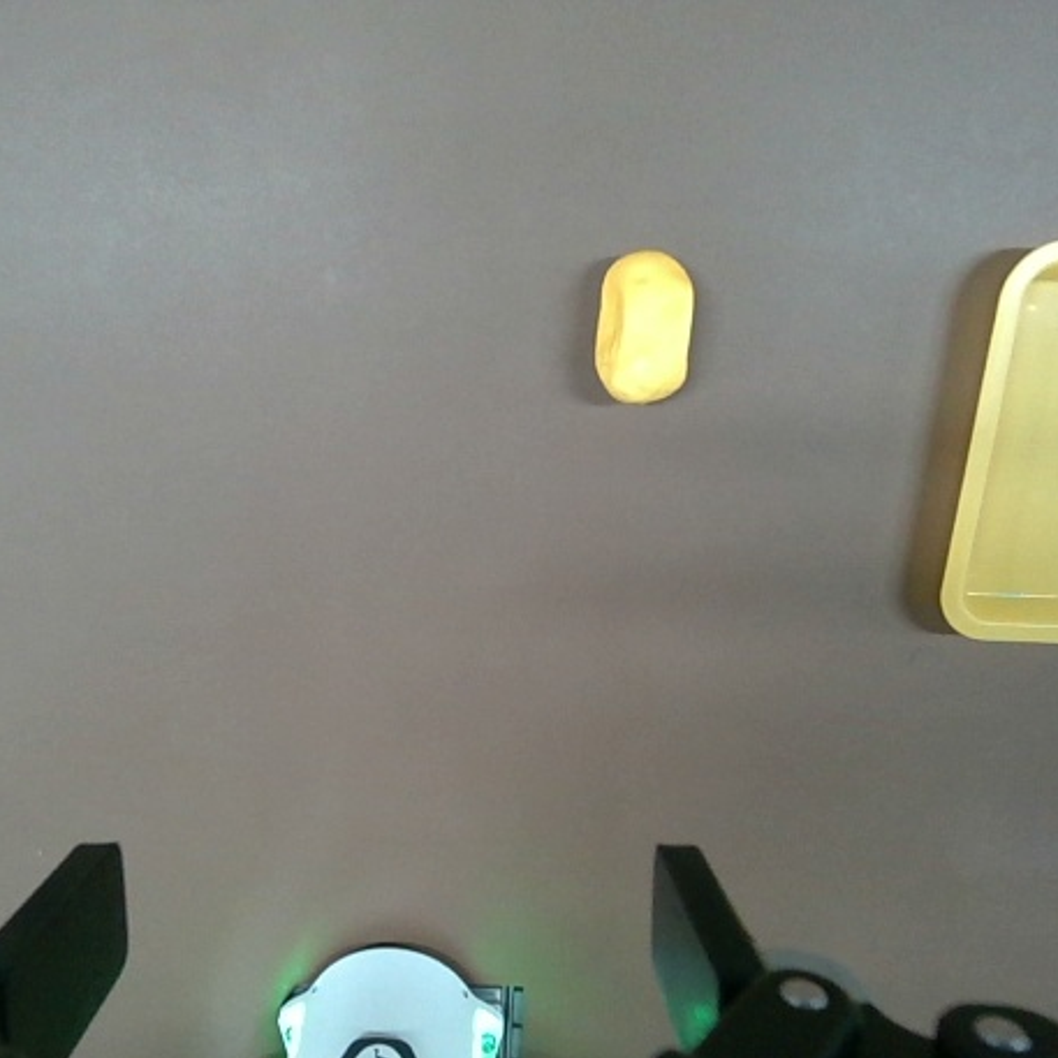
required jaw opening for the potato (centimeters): 6.1
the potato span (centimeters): 9.1
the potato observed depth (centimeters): 53.8
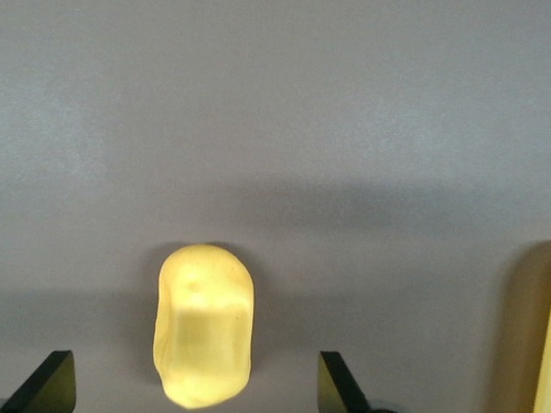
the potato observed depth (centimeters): 20.6
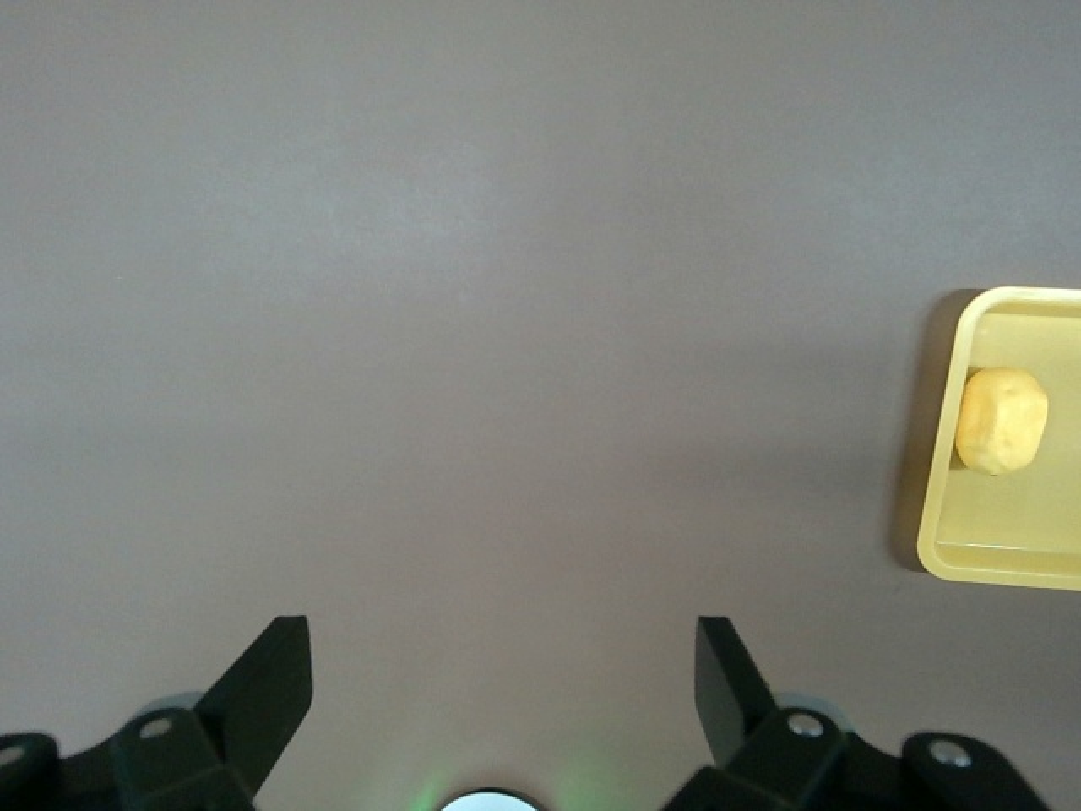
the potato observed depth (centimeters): 53.9
